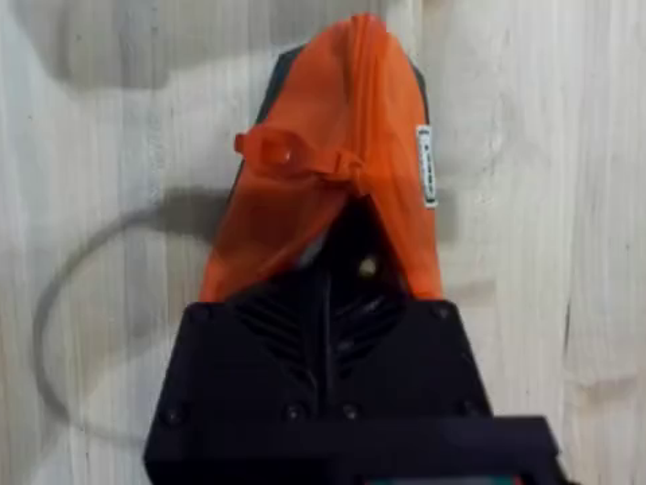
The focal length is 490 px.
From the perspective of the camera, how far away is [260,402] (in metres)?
0.132

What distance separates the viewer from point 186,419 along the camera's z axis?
127 mm

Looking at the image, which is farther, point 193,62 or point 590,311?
point 590,311

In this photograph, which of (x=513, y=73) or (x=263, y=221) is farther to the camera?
(x=513, y=73)

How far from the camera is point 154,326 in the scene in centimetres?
26.8

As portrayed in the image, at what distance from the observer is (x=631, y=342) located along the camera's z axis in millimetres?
298

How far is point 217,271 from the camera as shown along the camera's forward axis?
0.208m

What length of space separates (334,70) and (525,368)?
20.8cm

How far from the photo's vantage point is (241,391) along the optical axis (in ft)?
0.444

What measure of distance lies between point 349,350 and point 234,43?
17.8 cm

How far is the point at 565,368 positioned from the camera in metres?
0.295

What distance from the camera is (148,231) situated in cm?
26.1

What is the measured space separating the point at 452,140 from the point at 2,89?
235 millimetres

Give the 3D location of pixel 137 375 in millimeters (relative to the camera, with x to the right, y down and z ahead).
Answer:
(-102, 73, 270)

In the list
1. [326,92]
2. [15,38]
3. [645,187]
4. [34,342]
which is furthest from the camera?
[645,187]

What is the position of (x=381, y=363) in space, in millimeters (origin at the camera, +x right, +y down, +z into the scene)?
(17, 35, 145)

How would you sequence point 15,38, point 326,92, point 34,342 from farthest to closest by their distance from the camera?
point 34,342, point 15,38, point 326,92

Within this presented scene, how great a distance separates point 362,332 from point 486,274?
5.77 inches

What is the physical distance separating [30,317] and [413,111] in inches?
8.75

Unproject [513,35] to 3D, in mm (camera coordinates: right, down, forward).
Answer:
(104, -113, 268)

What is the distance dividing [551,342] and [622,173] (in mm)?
106

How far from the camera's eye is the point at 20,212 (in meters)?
0.253

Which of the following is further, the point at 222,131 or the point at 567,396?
the point at 567,396
